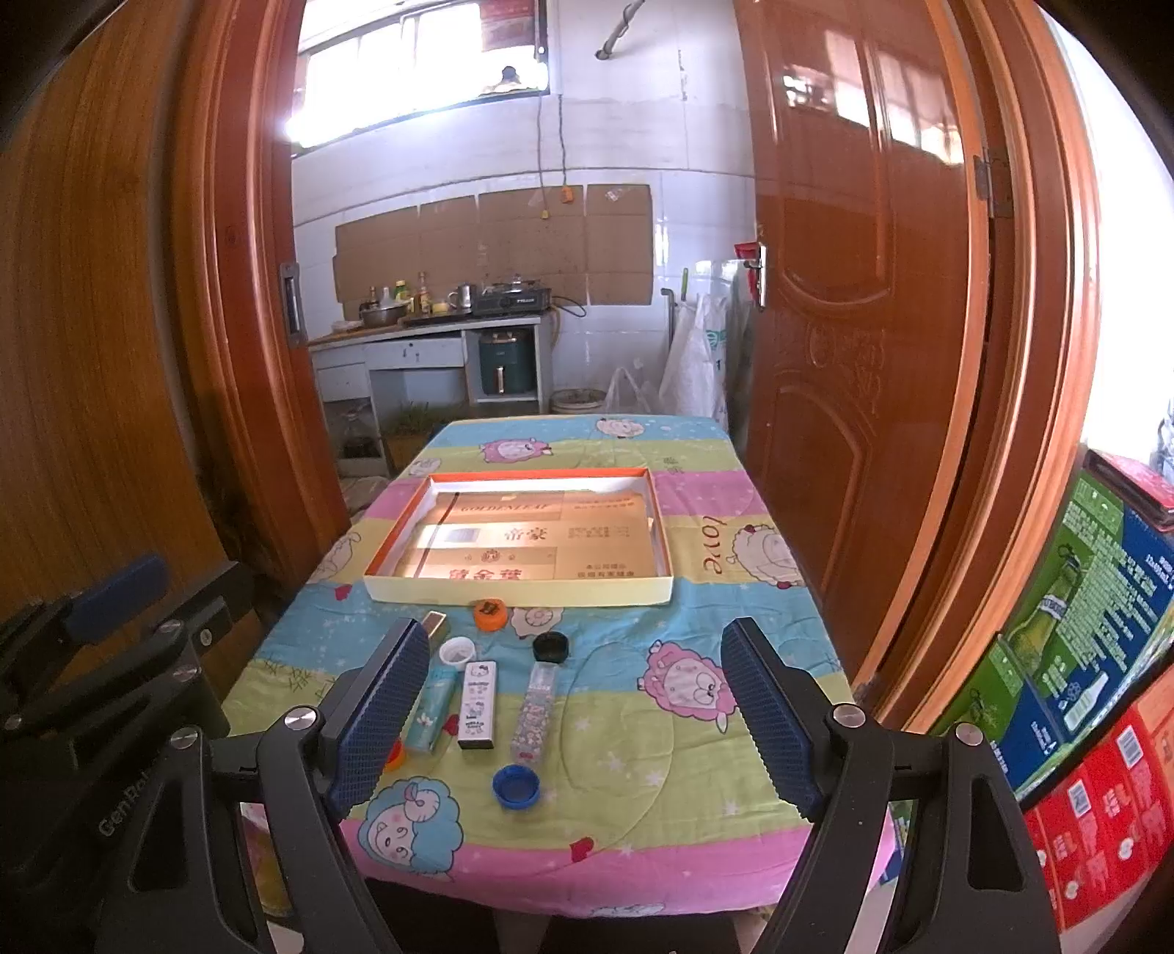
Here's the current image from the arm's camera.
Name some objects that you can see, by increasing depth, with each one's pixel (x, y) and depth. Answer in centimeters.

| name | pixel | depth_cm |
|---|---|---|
| blue plastic cap | [515, 787] | 25.3 |
| clear plastic tube | [527, 740] | 27.3 |
| small white box | [477, 707] | 30.6 |
| white plastic cap | [456, 652] | 35.6 |
| black plastic cap | [551, 646] | 36.0 |
| orange plastic cap | [489, 614] | 39.4 |
| shallow cardboard box | [381, 586] | 41.3 |
| white plastic bag | [713, 312] | 154.4 |
| white plastic bag | [614, 403] | 160.8 |
| white plastic bag | [689, 387] | 165.3 |
| black gas stove | [517, 296] | 175.5 |

